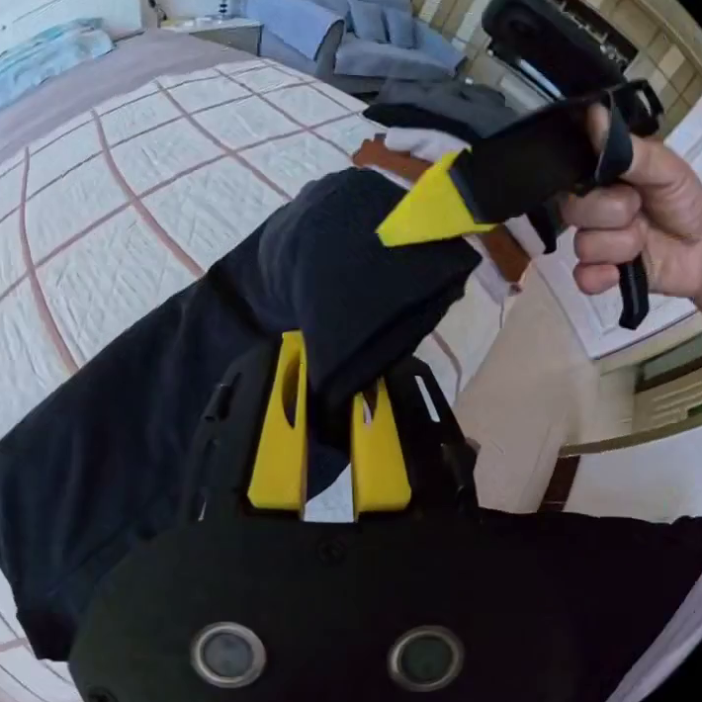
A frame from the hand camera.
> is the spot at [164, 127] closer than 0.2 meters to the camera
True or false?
false
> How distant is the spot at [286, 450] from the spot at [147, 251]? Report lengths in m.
0.305 meters
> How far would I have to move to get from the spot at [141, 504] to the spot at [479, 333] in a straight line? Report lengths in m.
0.440 meters
